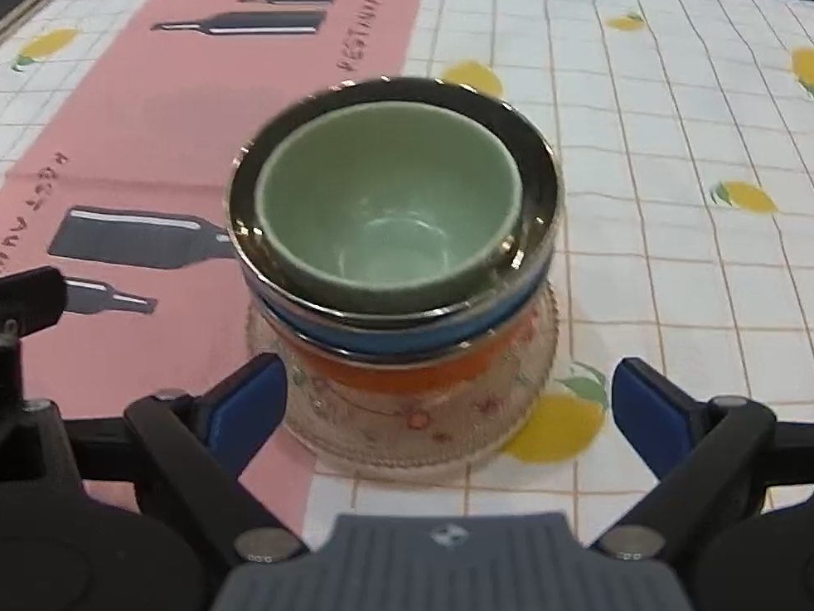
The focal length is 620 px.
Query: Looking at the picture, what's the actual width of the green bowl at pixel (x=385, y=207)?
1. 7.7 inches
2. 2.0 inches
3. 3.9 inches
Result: 3
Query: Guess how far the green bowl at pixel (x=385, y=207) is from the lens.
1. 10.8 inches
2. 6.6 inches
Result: 1
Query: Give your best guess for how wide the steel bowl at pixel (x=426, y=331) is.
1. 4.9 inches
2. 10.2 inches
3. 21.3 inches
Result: 1
